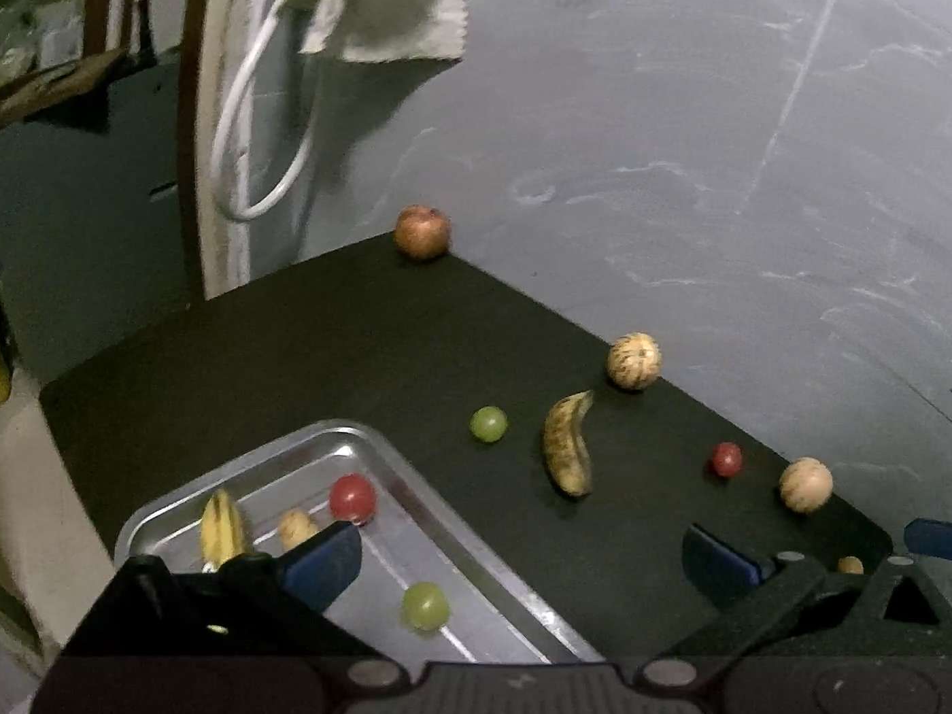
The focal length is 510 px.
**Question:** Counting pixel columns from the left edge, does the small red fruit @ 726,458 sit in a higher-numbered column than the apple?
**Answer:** yes

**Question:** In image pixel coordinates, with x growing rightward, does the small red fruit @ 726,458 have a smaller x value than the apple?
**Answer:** no

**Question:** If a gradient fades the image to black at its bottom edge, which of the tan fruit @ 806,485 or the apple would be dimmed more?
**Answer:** the tan fruit

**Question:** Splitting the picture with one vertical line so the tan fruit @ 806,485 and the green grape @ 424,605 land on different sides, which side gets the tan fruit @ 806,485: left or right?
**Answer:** right

